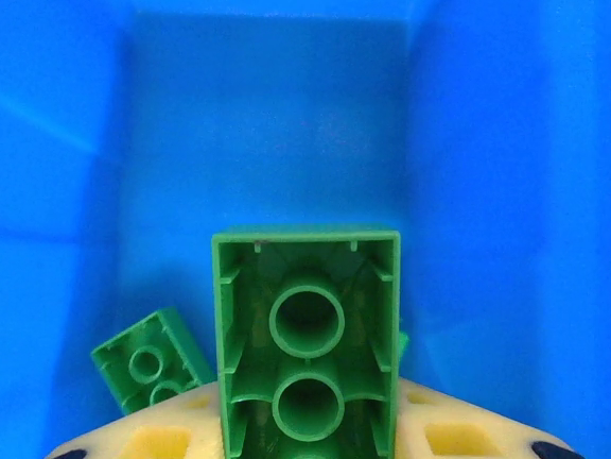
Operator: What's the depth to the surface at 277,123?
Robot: 19.0 centimetres
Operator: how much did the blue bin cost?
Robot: i can't tell what the bin cost from a photo.
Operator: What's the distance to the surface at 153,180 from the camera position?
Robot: 18.8 centimetres
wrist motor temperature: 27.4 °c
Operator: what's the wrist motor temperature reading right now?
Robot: the wrist motor is reading 27.4 °c.
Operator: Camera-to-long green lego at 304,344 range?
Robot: 7.3 centimetres
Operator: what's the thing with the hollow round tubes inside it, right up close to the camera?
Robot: it's a green toy building brick seen from its underside.
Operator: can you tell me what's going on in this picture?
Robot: a gripper with pale yellow fingers is at the bottom of the view with a green toy brick between them, above a blue bin that has more green pieces in it.
